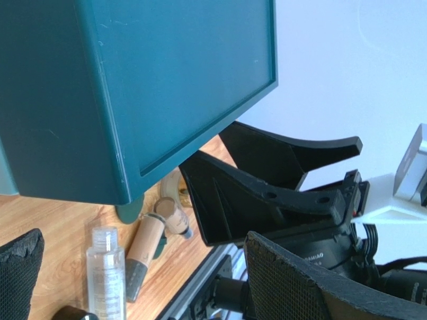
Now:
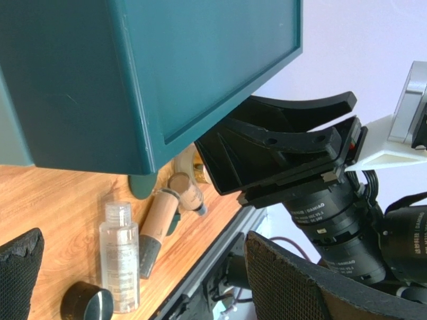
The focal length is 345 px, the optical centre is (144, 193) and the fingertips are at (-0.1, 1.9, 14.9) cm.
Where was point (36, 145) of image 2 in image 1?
[20, 175]
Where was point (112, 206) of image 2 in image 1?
[99, 231]
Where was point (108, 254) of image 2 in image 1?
[95, 278]
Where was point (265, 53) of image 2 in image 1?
[241, 88]
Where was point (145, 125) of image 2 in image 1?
[121, 160]
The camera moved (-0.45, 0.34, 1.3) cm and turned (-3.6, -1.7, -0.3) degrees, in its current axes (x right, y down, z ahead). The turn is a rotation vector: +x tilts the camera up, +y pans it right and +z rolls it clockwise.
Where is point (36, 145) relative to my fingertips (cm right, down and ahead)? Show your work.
Same point in image 1: (20, 175)
Lens distortion: small
With the camera's turn undone = (20, 175) rotated by (3.6, 1.7, 0.3) degrees = (31, 153)
Parallax in y = 153 - 145 = 8 px, too small to triangulate
Estimated depth: about 17.9 cm
Right of the camera = (x - centre x) * depth / focal length = (36 - 144) * 17.9 / 345 = -5.6 cm
Down from the camera = (y - centre y) * depth / focal length = (145 - 193) * 17.9 / 345 = -2.5 cm
From the fingertips = (right, down, depth) - fingertips = (-5.6, -2.5, 17.9) - (-0.1, 1.9, 14.9) = (-5.5, -4.4, 3.0) cm
Between the fingers? no
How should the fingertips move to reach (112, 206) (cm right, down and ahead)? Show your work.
Same point in image 1: (99, 231)
Lens distortion: small
With the camera's turn undone = (99, 231) rotated by (3.6, 1.7, 0.3) degrees = (109, 209)
Parallax in x = 109 - 112 = -3 px, too small to triangulate
Estimated depth: about 35.4 cm
Right of the camera = (x - centre x) * depth / focal length = (112 - 144) * 35.4 / 345 = -3.3 cm
Down from the camera = (y - centre y) * depth / focal length = (206 - 193) * 35.4 / 345 = 1.3 cm
From the fingertips = (right, down, depth) - fingertips = (-3.3, 1.3, 35.4) - (-0.1, 1.9, 14.9) = (-3.2, -0.6, 20.5) cm
Between the fingers? no
